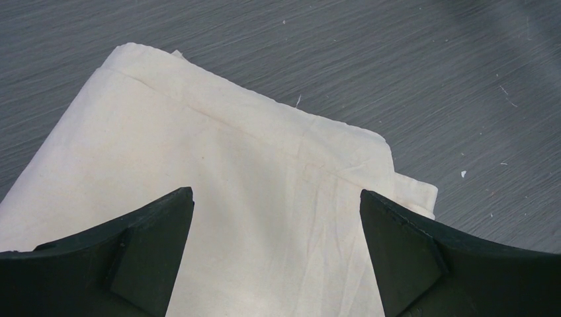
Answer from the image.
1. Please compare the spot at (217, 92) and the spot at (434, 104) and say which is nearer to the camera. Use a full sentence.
Of the spot at (217, 92) and the spot at (434, 104), the shallower in depth is the spot at (217, 92).
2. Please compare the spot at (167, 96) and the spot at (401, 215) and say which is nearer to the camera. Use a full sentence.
Of the spot at (167, 96) and the spot at (401, 215), the shallower in depth is the spot at (401, 215).
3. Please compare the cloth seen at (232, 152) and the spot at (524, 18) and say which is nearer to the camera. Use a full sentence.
Of the cloth seen at (232, 152) and the spot at (524, 18), the shallower in depth is the cloth seen at (232, 152).
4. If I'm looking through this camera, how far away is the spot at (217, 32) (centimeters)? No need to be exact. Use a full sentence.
Seen from the camera, the spot at (217, 32) lies at a depth of 38 cm.
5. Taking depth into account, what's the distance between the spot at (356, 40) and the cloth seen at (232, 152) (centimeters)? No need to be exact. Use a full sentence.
The distance separating the spot at (356, 40) and the cloth seen at (232, 152) is roughly 26 cm.
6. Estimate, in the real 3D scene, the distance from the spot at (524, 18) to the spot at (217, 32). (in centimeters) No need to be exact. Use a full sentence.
Between the spot at (524, 18) and the spot at (217, 32), the distance is 49 cm.
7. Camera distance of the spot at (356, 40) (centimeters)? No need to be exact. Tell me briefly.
The camera depth at the spot at (356, 40) is 40 cm.
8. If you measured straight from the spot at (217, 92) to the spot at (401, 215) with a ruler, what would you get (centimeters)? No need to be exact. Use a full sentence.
Taking depth into account, the spot at (217, 92) and the spot at (401, 215) are 22 cm apart.
